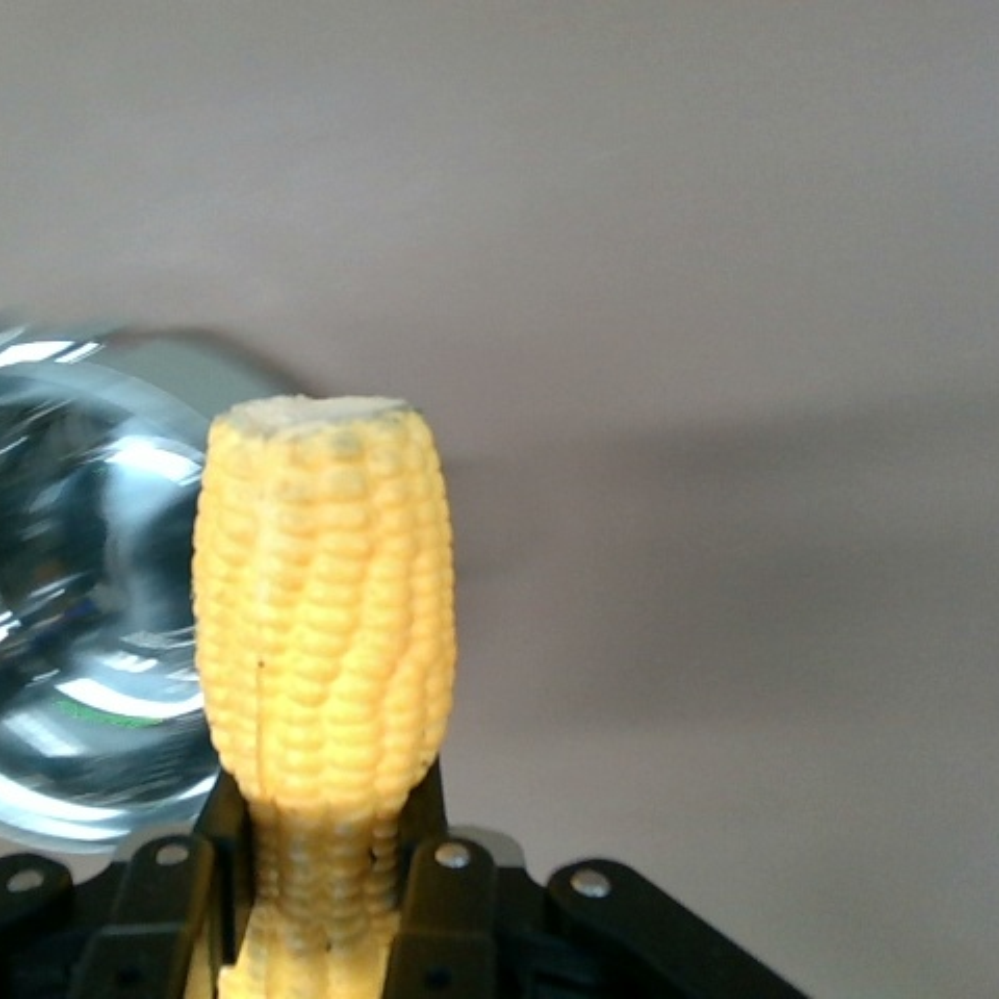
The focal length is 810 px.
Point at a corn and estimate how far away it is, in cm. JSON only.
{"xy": [323, 525], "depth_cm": 11.6}
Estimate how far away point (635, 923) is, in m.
0.101
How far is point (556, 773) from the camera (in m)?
0.496
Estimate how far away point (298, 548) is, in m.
0.117
